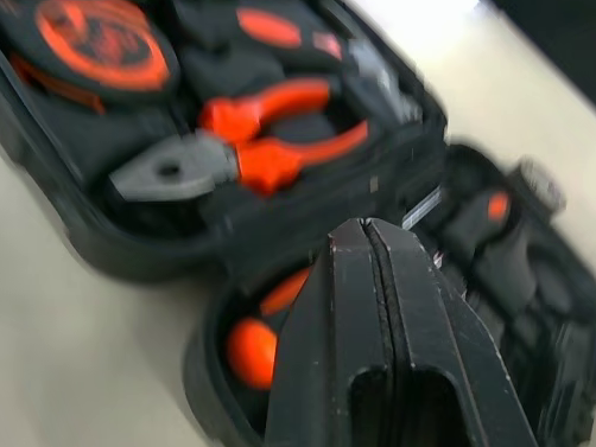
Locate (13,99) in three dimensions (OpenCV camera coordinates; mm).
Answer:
(-87, -38, 147)

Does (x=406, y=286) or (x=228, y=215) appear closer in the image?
(x=406, y=286)

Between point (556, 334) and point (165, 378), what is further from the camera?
point (556, 334)

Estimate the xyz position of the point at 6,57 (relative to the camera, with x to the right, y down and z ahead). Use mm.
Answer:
(-97, -56, 159)

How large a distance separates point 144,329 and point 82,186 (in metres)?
0.047

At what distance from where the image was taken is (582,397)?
8.17 inches

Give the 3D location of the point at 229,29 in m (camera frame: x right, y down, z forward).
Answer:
(-0.032, -0.093, 0.222)

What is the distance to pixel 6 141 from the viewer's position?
158mm

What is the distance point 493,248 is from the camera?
24.6 centimetres

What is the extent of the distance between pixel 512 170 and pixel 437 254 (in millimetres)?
145

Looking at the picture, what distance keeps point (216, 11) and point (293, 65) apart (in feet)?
0.148

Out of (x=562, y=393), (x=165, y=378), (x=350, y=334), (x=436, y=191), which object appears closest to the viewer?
(x=350, y=334)

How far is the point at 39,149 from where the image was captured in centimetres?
14.0

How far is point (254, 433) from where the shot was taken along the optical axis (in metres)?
0.125

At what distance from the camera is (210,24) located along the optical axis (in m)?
0.216

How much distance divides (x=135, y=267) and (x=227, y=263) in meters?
0.027

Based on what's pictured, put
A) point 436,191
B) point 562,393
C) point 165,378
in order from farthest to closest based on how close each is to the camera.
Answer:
point 436,191 → point 562,393 → point 165,378

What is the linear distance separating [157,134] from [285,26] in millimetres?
120

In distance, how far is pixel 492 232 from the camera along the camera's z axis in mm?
251

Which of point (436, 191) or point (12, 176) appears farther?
point (436, 191)

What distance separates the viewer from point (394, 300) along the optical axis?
0.066m

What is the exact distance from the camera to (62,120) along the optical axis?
15.0 cm

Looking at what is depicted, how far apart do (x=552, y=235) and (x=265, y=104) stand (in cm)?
20.8
